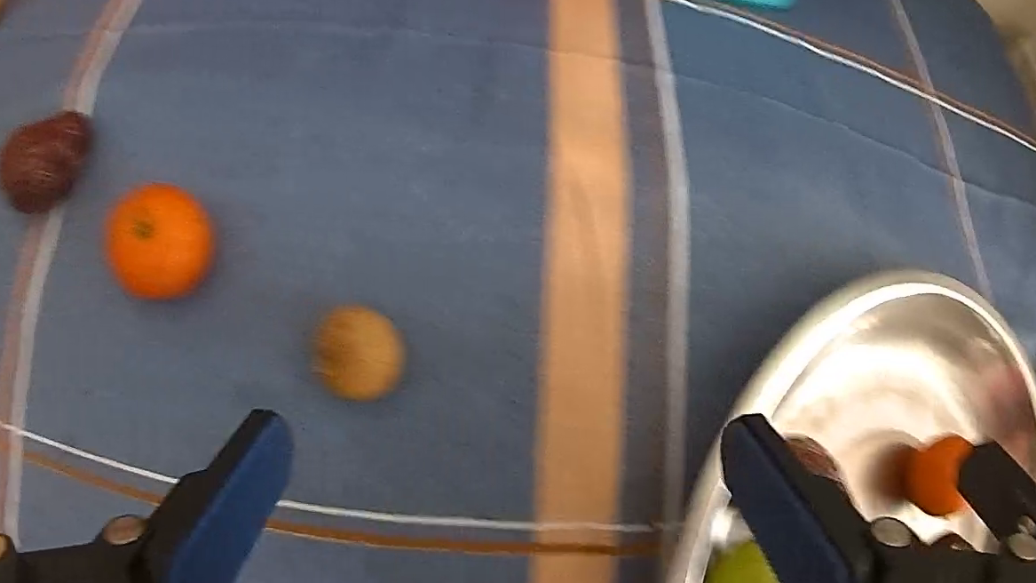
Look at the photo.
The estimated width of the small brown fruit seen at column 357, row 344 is one inch.
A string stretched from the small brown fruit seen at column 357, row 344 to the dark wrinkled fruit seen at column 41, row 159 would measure six inches.
